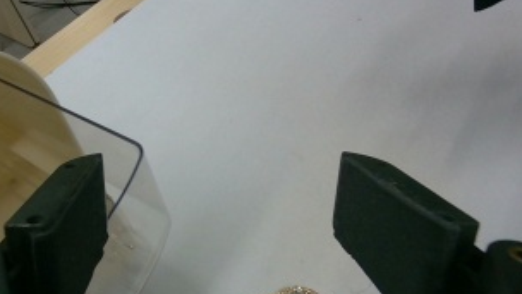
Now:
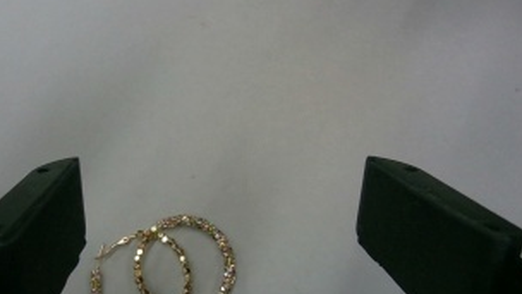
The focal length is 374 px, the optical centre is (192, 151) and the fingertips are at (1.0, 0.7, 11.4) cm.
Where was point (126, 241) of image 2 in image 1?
out of view
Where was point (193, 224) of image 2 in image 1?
[305, 292]
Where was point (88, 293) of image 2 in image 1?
out of view
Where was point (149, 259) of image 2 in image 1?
out of view
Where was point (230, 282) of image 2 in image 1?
out of view
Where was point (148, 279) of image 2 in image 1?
out of view
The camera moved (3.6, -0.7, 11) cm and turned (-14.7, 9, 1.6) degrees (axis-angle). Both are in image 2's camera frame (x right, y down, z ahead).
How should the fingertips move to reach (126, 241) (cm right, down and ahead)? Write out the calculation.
Same point in image 1: out of view, so can't triangulate
Depth by eye: about 16.8 cm
Right of the camera = (x - centre x) * depth / focal length = (126 - 192) * 16.8 / 374 = -3.0 cm
Down from the camera = (y - centre y) * depth / focal length = (241 - 151) * 16.8 / 374 = 4.0 cm
From the fingertips = (right, down, depth) - fingertips = (-3.0, 4.0, 16.8) - (1.0, 0.7, 11.4) = (-4.0, 3.3, 5.4) cm
Between the fingers? no
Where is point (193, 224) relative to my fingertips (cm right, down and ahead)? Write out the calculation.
Same point in image 1: (305, 292)
Lens distortion: small
Corrected for the turn = (305, 292) rotated by (14.7, -9, -1.6) degrees = (241, 185)
Disparity in x = 241 - 193 = 48 px
Pixels from centre = 241 - 192 = 49 px
Depth = (focal length * move right - pixels from centre * move ahead) / disparity = (374 * 3.6 - 49 * 11) / 48 = (1346.4 - 539) / 48 = 807.4 / 48 = 16.8 cm
Right of the camera = (x - centre x) * depth / focal length = (193 - 192) * 16.8 / 374 = 0.0 cm
Down from the camera = (y - centre y) * depth / focal length = (224 - 151) * 16.8 / 374 = 3.3 cm
From the fingertips = (right, down, depth) - fingertips = (0.0, 3.3, 16.8) - (1.0, 0.7, 11.4) = (-1.0, 2.6, 5.4) cm
Between the fingers? no
